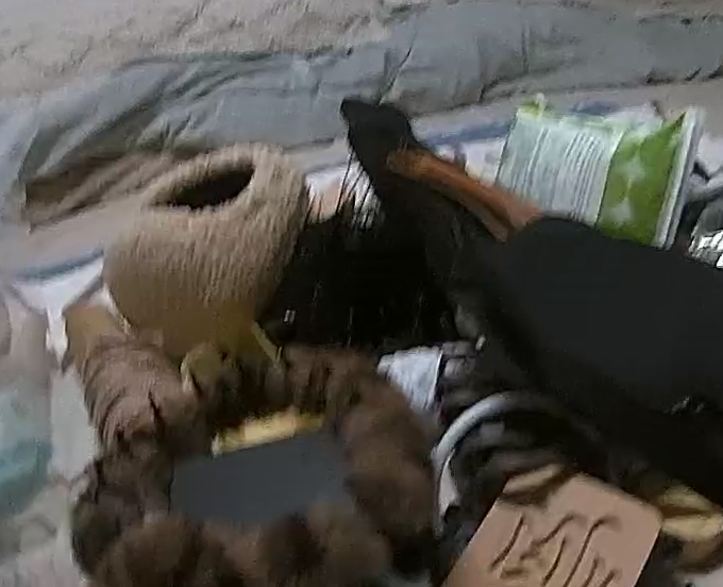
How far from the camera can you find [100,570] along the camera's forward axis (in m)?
0.195

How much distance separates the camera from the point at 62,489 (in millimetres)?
318

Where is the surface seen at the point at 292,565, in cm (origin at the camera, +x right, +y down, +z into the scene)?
(-2.0, 7.7, 17.5)

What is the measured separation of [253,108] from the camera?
81.2 centimetres

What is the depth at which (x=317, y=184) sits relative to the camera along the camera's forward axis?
1.946 feet

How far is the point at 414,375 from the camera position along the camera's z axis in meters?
0.308

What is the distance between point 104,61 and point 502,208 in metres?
0.661

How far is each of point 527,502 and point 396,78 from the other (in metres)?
0.729

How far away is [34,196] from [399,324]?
622 mm

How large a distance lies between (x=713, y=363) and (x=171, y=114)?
28.40 inches

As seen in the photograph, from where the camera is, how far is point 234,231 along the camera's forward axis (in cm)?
37.0

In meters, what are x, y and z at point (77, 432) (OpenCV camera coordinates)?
(-0.182, 0.083, 0.383)

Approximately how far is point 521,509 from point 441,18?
2.709ft

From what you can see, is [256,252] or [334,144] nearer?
[256,252]

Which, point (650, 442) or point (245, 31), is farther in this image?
point (245, 31)

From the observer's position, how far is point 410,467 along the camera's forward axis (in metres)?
0.201

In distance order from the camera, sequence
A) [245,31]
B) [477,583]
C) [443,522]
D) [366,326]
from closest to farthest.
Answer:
[477,583] → [443,522] → [366,326] → [245,31]

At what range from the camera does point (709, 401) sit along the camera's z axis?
0.767 ft

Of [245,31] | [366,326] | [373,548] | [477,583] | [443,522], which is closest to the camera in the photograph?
[373,548]

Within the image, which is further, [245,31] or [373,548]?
[245,31]

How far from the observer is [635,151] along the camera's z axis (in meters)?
0.351

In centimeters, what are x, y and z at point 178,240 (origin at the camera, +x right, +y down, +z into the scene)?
(-10.7, -3.3, 37.4)

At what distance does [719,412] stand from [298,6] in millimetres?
792
